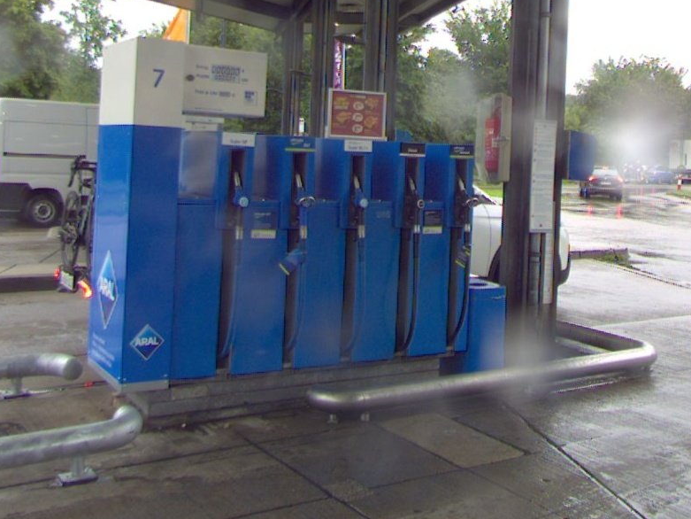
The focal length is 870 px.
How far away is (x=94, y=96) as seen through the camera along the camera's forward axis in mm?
4813

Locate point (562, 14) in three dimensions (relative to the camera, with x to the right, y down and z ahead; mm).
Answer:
(1631, -1759, 6336)

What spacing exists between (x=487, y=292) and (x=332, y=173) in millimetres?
1467

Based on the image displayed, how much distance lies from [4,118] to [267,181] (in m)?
13.5

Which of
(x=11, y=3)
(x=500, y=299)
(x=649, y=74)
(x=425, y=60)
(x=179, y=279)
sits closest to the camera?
(x=179, y=279)

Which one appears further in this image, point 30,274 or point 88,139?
point 30,274

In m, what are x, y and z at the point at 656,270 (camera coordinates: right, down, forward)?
(4.09, 0.14, 11.35)

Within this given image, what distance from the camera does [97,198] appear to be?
476 centimetres

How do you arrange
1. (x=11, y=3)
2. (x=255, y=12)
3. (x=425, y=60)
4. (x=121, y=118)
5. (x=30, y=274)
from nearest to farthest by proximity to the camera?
(x=121, y=118) → (x=30, y=274) → (x=255, y=12) → (x=11, y=3) → (x=425, y=60)

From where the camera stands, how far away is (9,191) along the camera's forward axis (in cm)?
1715

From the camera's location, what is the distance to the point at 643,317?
8.08m

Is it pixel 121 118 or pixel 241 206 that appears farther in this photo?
pixel 241 206

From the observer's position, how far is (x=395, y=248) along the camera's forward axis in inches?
220

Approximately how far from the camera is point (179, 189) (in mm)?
4981

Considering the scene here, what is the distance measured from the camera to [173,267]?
480 cm

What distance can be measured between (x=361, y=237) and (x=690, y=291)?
18.2 feet

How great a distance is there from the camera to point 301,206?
16.8 ft

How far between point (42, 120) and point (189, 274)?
1376cm

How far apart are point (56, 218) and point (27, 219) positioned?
397 inches

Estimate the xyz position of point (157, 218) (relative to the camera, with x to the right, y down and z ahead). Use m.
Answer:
(-1.00, -0.22, 4.73)

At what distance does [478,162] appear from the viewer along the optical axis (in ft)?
20.4

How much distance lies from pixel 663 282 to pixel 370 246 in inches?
234
